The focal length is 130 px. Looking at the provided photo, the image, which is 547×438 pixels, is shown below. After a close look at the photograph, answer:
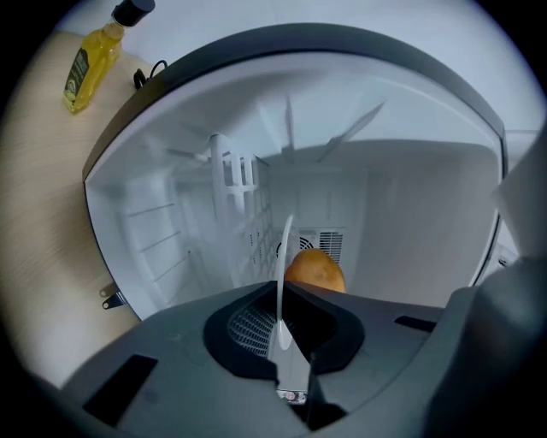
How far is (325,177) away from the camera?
0.215 m

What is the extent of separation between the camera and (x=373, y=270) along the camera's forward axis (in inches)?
7.32

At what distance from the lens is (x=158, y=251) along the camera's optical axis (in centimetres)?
19.1

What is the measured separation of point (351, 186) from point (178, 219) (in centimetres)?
35.5

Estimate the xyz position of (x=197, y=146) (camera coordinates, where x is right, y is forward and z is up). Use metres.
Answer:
(-0.061, 0.083, 0.055)

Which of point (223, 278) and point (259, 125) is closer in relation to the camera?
point (259, 125)

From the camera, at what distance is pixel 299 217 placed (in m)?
0.241

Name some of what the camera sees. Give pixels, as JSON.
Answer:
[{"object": "plate", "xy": [285, 243]}]

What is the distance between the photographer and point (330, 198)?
0.223m

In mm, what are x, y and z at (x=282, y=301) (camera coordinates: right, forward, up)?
(6, 95, -69)

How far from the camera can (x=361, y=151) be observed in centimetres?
10.1

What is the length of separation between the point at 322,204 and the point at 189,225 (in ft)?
0.951

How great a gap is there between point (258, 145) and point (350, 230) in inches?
8.95

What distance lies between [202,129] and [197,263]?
0.320 m

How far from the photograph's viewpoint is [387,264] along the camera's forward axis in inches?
5.85

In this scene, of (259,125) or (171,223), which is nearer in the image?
(259,125)

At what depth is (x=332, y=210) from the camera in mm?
228

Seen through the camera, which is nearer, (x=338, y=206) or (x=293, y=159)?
(x=293, y=159)
